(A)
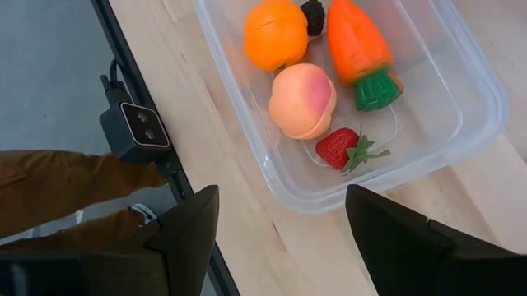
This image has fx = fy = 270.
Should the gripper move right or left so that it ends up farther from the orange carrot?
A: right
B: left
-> B: left
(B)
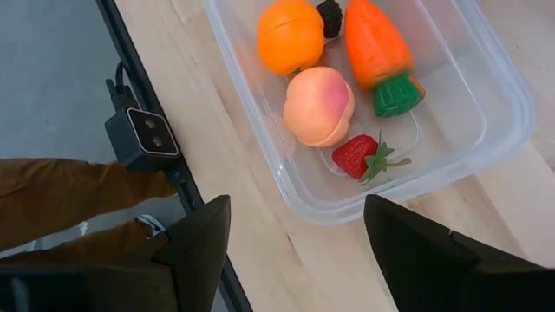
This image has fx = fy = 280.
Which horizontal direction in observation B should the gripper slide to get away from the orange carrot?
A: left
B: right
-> A: left
